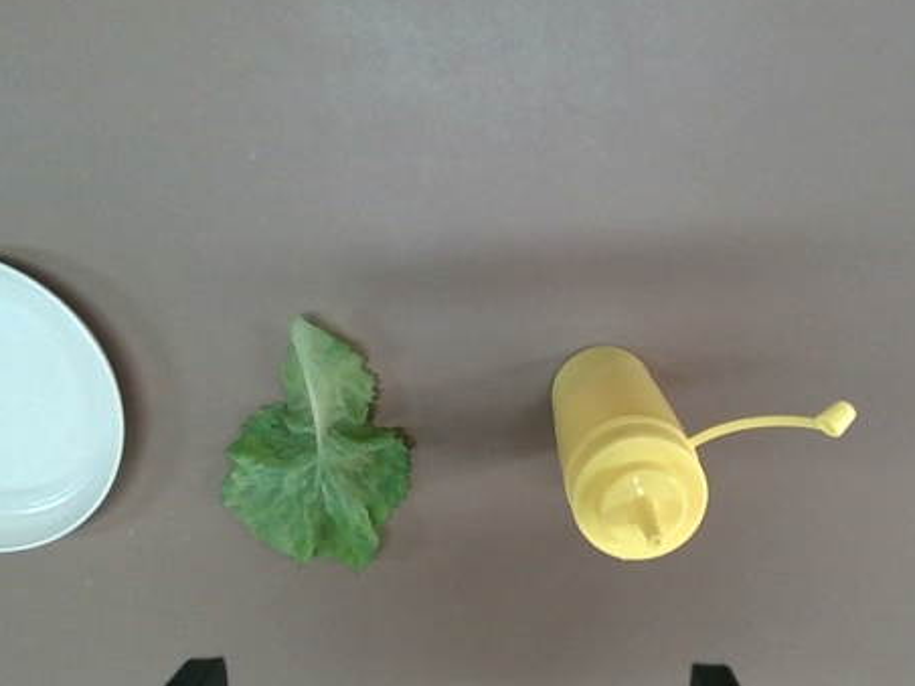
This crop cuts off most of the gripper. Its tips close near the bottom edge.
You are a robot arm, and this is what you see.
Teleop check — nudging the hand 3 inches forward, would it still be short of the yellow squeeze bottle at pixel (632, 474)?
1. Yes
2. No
1

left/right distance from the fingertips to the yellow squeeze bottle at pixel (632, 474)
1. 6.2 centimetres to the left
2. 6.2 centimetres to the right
2

